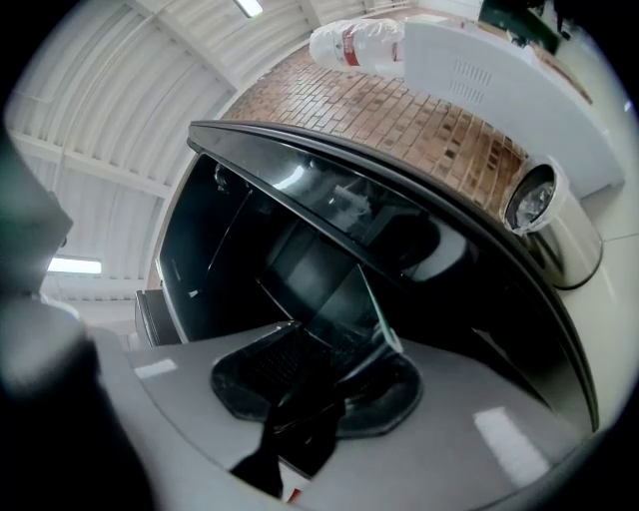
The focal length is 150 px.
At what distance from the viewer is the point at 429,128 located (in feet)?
1.695

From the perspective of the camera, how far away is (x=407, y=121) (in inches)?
21.30

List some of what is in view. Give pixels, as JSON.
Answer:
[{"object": "shelf", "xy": [378, 312]}]

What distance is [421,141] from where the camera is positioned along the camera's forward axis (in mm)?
522

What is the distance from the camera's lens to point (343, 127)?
0.599 m

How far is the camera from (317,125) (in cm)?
62.9

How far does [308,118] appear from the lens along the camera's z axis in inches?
25.43
